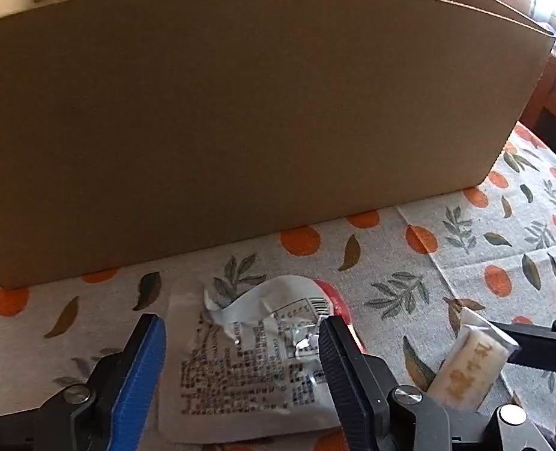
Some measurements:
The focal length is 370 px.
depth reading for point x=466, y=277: 0.163 m
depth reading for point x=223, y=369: 0.111 m
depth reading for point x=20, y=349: 0.112 m
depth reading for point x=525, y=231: 0.192 m
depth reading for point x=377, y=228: 0.178 m
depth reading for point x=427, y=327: 0.143 m
